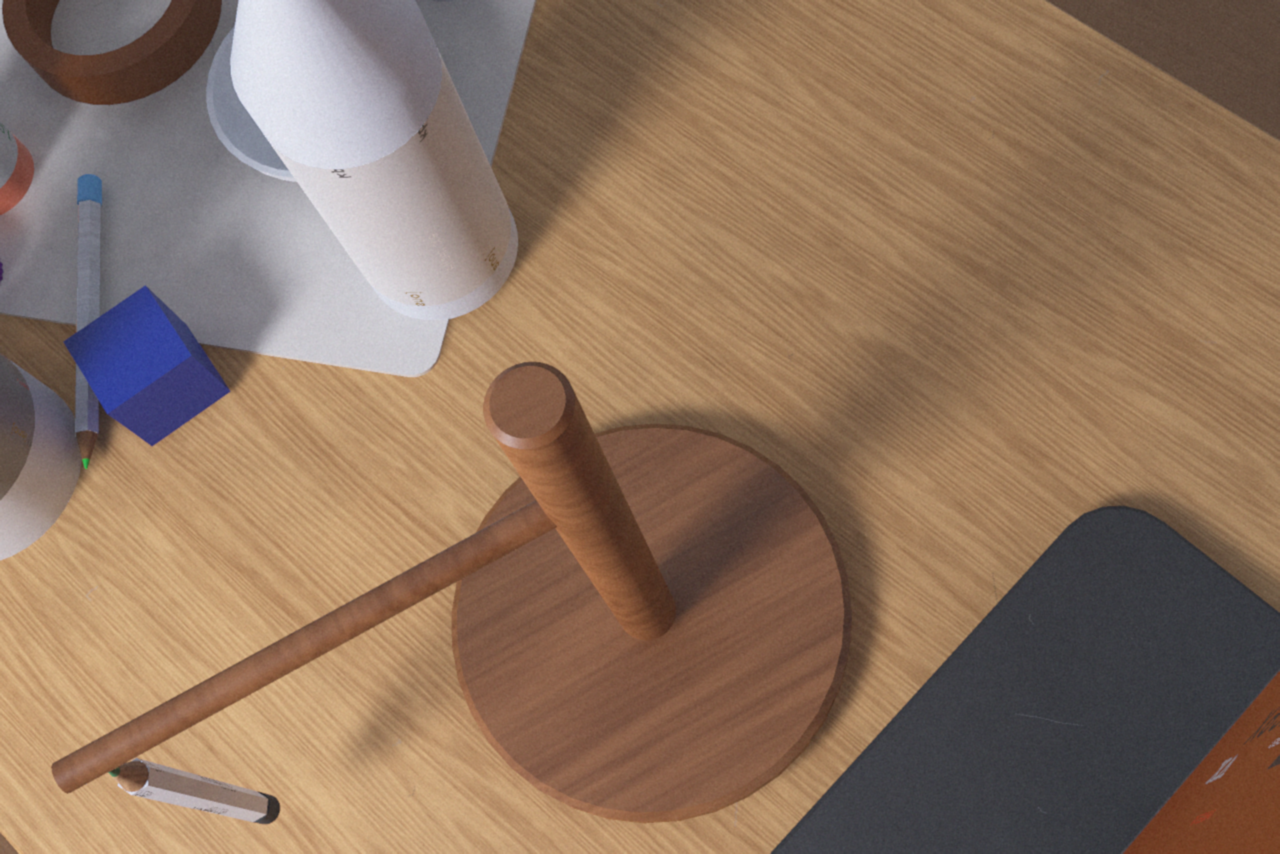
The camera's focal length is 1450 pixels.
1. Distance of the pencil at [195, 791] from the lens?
0.469 metres
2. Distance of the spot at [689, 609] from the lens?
0.564 metres
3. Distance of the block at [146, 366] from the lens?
0.598 metres
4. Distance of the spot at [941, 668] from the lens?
0.549 metres
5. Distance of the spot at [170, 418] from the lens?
0.623 metres
